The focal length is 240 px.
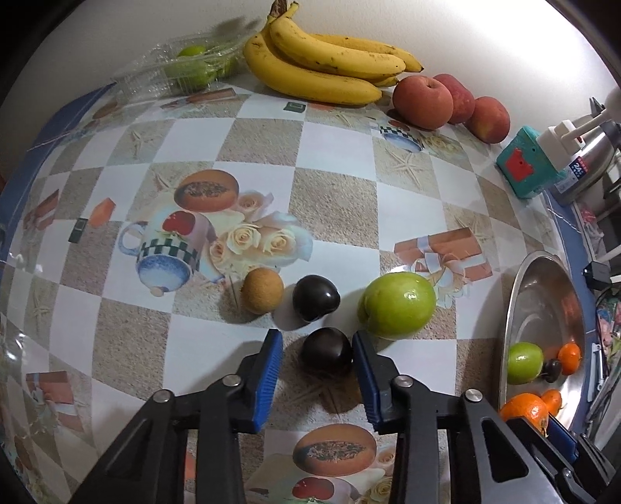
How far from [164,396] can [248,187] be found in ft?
0.48

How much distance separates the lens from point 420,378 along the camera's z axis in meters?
0.14

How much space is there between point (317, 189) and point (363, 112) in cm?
13.7

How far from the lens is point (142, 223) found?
14.4 centimetres

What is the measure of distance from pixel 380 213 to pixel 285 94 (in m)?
0.18

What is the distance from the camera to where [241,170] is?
16.9 cm

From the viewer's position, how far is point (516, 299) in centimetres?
13.5

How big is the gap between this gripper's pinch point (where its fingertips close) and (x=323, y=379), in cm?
2.9

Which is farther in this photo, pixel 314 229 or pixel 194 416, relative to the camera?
pixel 314 229

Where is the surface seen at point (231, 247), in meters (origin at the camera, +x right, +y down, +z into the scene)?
(-0.055, -0.017, 0.149)

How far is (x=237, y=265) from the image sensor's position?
0.15 metres

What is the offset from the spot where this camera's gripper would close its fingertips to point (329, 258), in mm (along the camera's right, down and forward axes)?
(10, -45, 26)

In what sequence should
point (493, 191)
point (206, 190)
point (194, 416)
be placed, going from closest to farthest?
1. point (194, 416)
2. point (206, 190)
3. point (493, 191)

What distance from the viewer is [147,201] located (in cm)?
15.0

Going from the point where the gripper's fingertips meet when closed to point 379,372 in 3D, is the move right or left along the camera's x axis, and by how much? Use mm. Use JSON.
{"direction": "right", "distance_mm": 25}

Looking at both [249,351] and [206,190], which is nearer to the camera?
[249,351]

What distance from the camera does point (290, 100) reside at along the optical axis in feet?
0.68

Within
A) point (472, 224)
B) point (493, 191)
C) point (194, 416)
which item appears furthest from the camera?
point (493, 191)

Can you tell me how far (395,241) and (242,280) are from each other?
11.1 cm

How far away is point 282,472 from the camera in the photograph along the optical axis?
108mm

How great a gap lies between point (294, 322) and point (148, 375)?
0.10 metres

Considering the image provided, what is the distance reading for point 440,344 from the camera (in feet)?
0.49

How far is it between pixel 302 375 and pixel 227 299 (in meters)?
0.06

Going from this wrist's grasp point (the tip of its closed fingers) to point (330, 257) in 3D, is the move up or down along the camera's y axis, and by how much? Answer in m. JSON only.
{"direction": "up", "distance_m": 0.045}

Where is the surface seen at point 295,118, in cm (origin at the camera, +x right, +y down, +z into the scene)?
(-1.9, -15.0, 19.5)

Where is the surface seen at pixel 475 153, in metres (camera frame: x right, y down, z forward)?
(0.217, -0.162, 0.238)

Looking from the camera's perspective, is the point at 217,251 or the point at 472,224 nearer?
the point at 217,251
